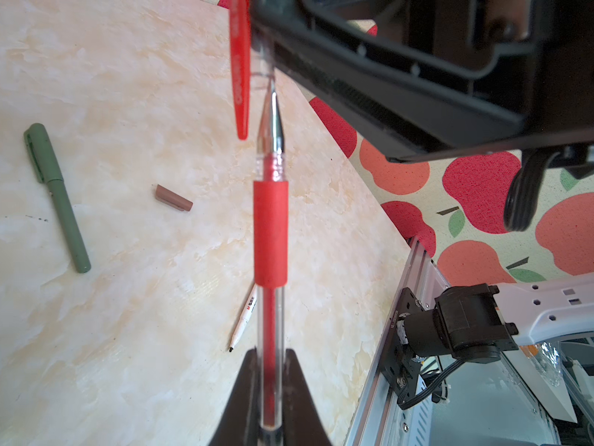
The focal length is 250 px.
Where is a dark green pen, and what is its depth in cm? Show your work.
Position in the image: (38, 143)
Opposite edges: (31, 125), (82, 272)
Apparent span = sqrt((82 - 31)^2 + (272 - 125)^2) = 156 px
Real span ≈ 13.7 cm
Depth = focal length * real span / apparent span = 250 * 13.7 / 156 = 22.0 cm
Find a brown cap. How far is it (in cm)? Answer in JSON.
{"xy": [172, 199], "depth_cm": 27.9}
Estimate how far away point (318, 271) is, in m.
0.383
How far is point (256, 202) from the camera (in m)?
0.066
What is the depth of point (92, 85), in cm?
29.4
